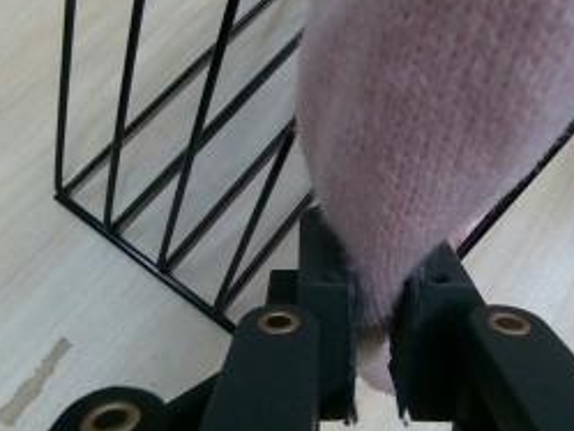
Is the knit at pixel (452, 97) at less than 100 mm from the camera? Yes
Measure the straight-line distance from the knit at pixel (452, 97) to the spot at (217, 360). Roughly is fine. Approximately 185 mm
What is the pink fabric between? The gripper's black jaws
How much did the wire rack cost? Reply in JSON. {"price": null, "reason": "can't tell from the photo"}
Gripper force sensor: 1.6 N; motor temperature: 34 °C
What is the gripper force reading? 1.6 N
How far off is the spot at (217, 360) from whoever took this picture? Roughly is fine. Approximately 225 mm
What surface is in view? It is a pale, light wood-look surface with a brownish mark on it.
